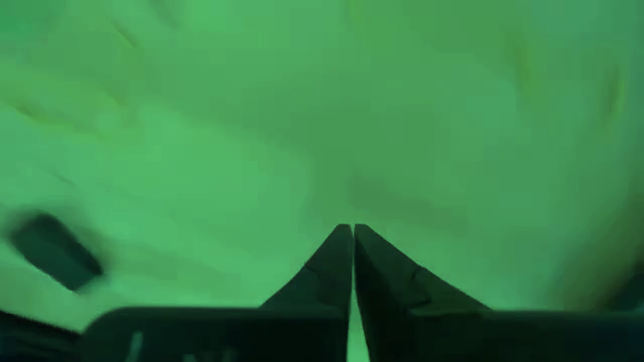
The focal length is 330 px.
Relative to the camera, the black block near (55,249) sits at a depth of 202 mm.
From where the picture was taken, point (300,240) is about 210 mm away.
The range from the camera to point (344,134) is 184 mm.
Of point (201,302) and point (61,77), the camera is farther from point (201,302).
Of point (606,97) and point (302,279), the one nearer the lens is point (302,279).
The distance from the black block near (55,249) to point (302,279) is 214 mm.
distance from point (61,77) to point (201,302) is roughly 165 mm
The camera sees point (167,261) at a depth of 222 mm.
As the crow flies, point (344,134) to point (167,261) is 148 mm.
